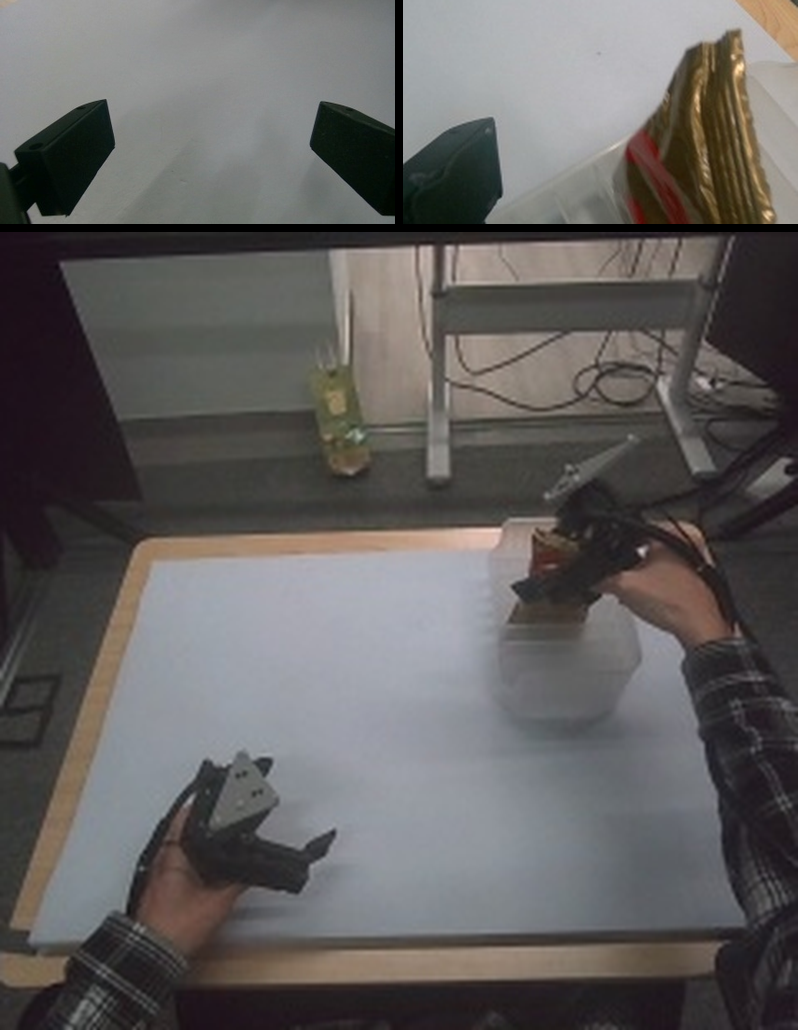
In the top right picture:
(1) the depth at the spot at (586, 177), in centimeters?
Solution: 20.8 cm.
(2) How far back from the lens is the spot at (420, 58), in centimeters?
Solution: 28.8 cm.
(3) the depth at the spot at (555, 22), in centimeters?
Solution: 30.0 cm.
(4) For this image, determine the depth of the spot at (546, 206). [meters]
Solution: 0.219 m.
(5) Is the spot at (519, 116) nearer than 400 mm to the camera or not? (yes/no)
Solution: Yes.
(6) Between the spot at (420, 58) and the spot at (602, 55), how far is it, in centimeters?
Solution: 14.2 cm.
